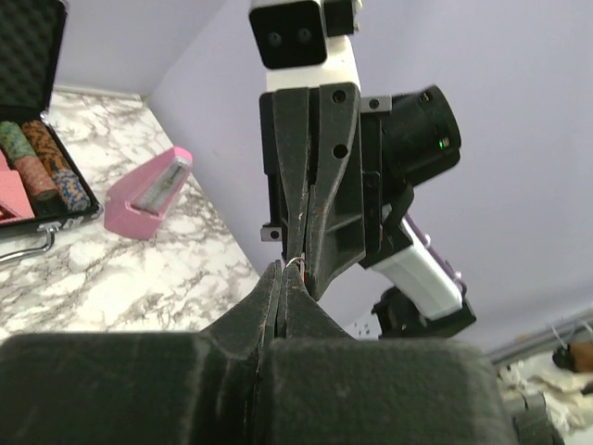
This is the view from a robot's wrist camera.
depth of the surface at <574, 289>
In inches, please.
29 inches
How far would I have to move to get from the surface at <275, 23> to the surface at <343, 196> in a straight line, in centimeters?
11 centimeters
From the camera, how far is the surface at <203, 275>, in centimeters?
81 centimeters
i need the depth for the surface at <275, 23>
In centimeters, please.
21 centimeters
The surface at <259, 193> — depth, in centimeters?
96 centimeters
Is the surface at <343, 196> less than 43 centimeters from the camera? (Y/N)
Y
